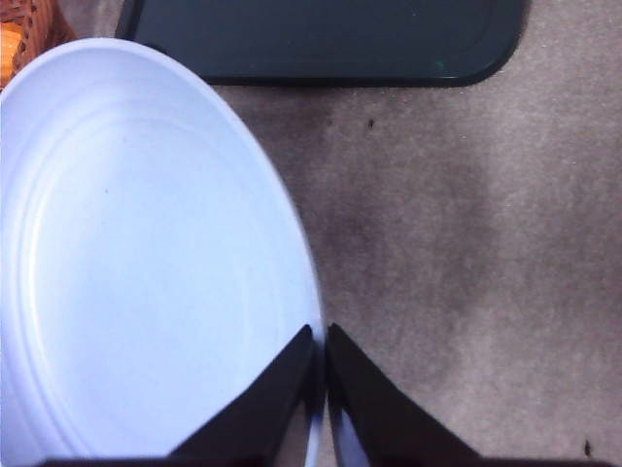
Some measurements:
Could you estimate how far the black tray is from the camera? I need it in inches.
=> 10.0
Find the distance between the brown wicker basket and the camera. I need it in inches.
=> 10.5
